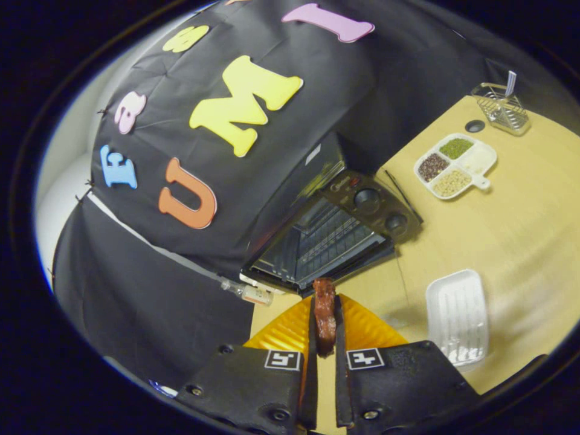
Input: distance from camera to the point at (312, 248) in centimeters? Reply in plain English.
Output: Close to 48.4 centimetres.
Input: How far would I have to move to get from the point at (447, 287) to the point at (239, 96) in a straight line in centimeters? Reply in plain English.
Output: Estimated: 73.4 centimetres.
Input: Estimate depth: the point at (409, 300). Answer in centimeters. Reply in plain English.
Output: Estimated at 22.8 centimetres.
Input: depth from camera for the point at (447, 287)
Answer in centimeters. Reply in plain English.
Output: Depth: 16.5 centimetres.
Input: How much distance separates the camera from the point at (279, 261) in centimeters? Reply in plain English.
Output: Estimated at 45.5 centimetres.
